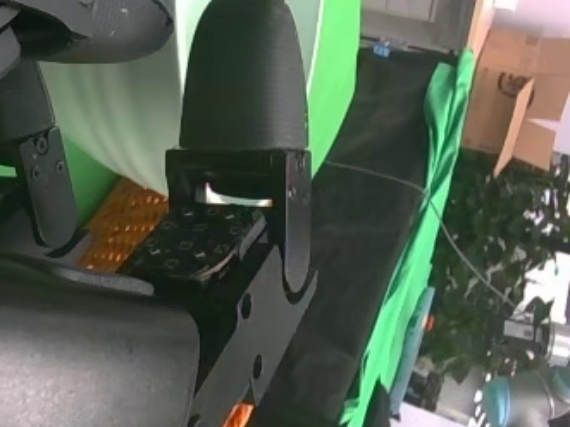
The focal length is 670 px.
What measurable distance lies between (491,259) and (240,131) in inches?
170.97

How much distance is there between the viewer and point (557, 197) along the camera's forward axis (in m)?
4.563

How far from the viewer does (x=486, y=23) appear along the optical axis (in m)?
2.132

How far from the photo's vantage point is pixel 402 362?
165.0cm

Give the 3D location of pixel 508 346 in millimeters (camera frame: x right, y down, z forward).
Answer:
(386, 230, 1236)

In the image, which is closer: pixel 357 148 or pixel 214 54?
pixel 214 54

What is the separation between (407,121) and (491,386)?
28.03 inches

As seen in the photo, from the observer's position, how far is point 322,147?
2.485 feet

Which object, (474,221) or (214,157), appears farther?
(474,221)

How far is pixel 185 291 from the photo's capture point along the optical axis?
13.6 centimetres

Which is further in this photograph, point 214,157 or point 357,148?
point 357,148

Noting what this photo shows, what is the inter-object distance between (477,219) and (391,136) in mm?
3215

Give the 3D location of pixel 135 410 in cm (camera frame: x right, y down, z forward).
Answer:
(-2.1, 2.7, 9.3)

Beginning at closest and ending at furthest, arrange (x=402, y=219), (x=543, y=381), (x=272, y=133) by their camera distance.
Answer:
1. (x=272, y=133)
2. (x=402, y=219)
3. (x=543, y=381)

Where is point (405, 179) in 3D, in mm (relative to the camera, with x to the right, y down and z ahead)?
(194, -57, 1124)

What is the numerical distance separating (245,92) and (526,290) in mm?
4599

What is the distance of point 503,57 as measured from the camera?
2279 mm

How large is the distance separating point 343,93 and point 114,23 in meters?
0.662

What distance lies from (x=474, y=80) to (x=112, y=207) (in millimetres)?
2131

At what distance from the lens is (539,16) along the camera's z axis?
7.745 ft

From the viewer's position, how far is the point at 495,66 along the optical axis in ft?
7.433

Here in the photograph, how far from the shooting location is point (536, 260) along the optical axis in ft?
14.511

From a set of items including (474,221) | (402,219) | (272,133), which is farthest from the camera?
(474,221)
